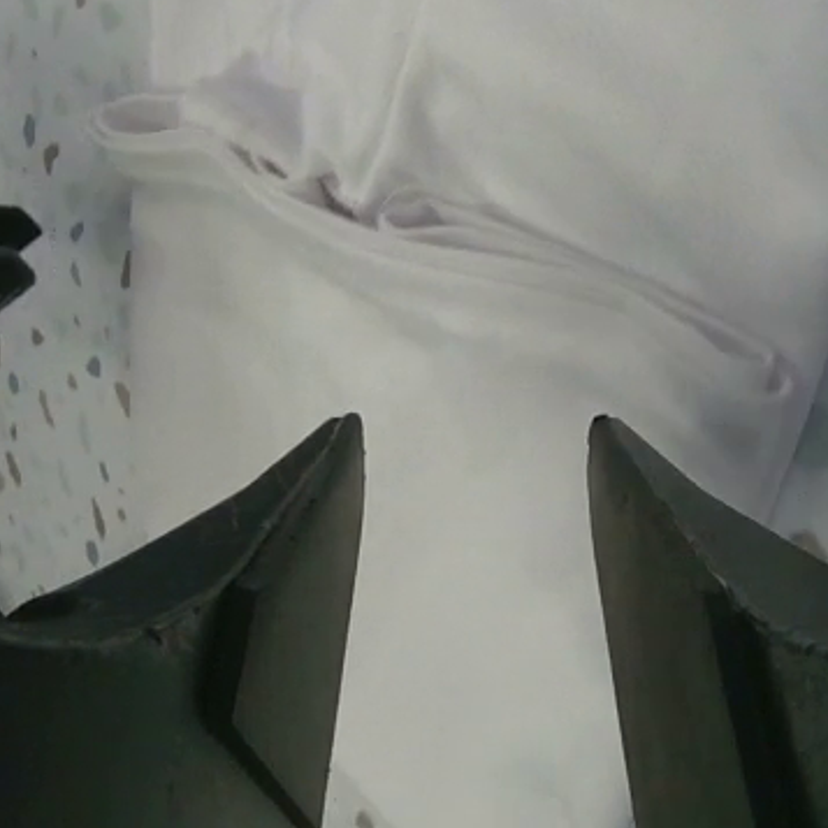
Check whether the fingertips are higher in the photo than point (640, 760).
yes
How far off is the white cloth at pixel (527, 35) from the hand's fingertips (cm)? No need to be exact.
8 centimeters
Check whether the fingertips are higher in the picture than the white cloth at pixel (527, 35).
no
